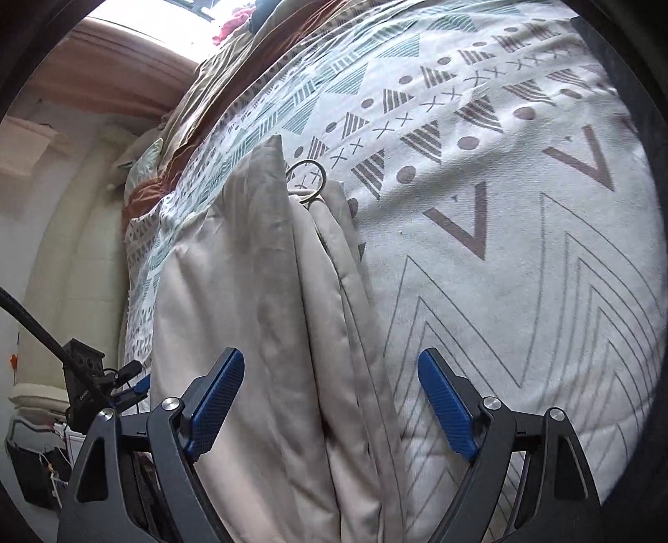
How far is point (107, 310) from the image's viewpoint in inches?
34.57

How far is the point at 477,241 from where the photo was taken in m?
0.117

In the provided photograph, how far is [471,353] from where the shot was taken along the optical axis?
0.105 m

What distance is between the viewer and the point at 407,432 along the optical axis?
0.114 m

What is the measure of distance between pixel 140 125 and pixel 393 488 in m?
1.746

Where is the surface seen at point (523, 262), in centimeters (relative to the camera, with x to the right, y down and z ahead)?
(9.1, -1.0, 9.8)

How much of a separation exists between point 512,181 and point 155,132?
1.684m

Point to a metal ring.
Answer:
(307, 173)

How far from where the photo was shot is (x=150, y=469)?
0.667ft

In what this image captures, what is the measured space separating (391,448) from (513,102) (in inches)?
8.86

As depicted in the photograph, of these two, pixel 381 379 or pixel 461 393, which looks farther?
pixel 381 379

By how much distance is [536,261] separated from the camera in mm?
93

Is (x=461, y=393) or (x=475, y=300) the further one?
(x=475, y=300)

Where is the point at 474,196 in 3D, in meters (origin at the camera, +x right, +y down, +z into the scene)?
(0.080, -0.048, 0.123)

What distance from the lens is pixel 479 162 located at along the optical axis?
124mm

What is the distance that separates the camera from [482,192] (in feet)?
0.394

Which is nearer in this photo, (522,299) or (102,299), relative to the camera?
(522,299)

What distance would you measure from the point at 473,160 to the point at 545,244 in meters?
0.068
